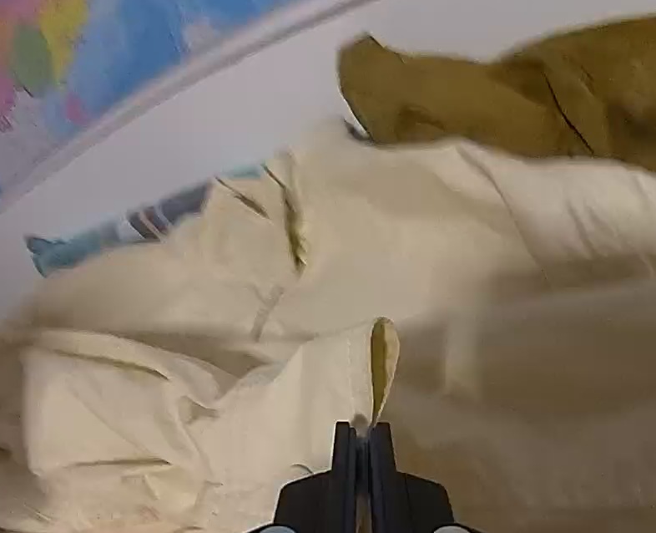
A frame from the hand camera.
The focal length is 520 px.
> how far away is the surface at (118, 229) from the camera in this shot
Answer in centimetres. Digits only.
58.4
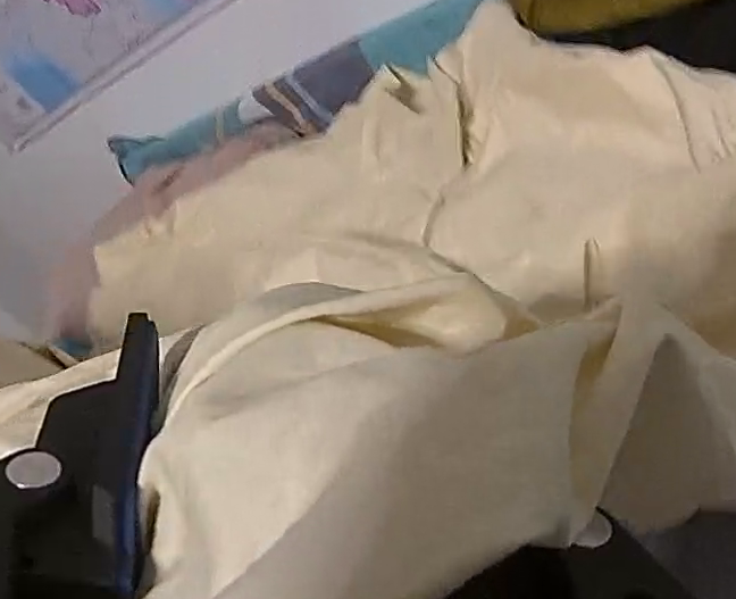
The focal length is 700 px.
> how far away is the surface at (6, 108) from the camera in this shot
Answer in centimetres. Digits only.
88.1
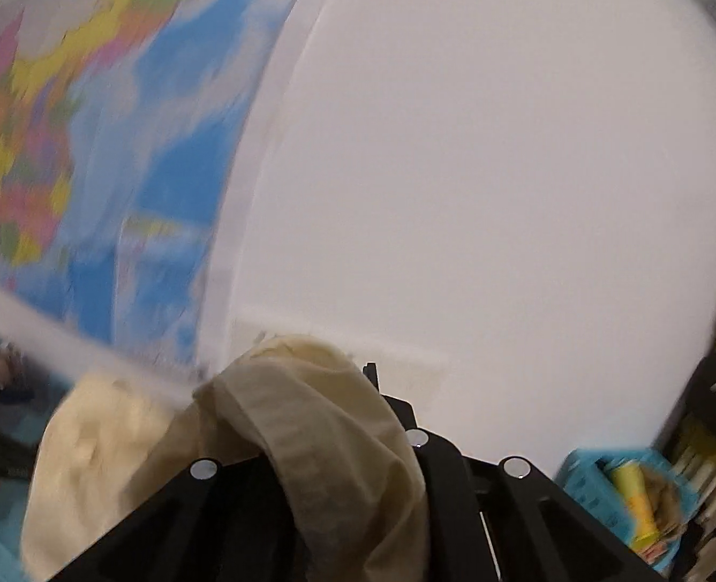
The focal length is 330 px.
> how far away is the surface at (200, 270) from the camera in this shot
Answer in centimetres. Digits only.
35.6
